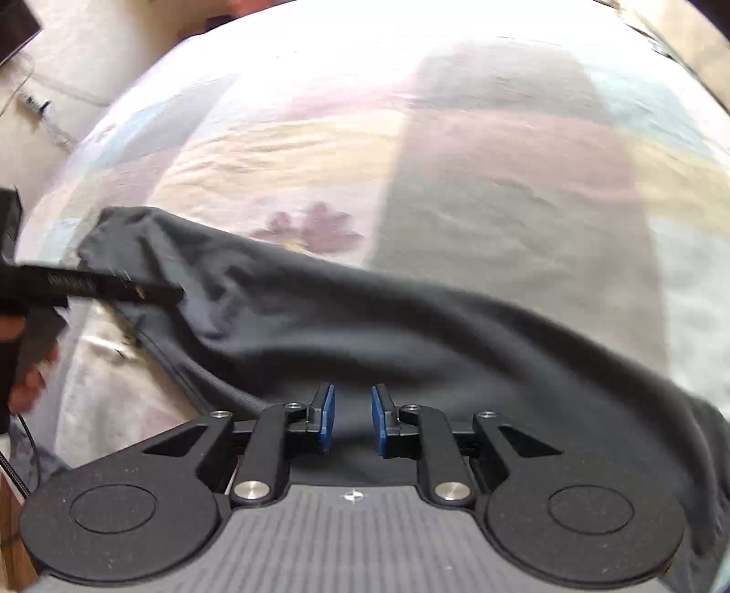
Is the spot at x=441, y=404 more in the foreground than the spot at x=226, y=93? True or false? true
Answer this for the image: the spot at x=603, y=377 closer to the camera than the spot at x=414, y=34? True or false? true
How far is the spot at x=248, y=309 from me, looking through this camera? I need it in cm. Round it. Its depth is about 26 cm.
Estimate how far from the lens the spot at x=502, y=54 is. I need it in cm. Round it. The spot at x=502, y=54 sits about 34 cm away.
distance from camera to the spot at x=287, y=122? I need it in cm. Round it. It's 37 cm away.
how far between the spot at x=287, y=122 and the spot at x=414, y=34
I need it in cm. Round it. About 30 cm, straight-line.
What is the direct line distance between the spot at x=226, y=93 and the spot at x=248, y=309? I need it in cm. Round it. That's roughly 47 cm.
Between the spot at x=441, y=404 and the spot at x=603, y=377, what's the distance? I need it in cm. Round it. I'd say 11 cm.
